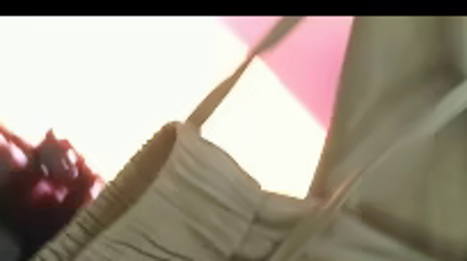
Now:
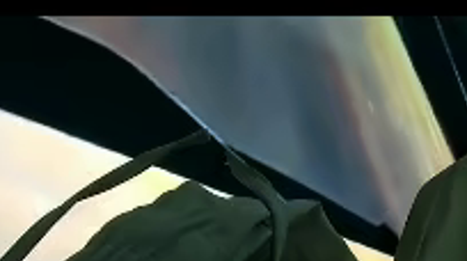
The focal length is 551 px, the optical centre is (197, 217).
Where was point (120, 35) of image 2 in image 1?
out of view
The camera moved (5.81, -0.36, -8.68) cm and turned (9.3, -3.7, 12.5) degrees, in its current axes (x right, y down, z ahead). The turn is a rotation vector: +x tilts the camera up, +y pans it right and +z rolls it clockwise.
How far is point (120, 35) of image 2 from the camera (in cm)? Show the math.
Same point in image 1: out of view, so can't triangulate
Depth ≈ 36.9 cm
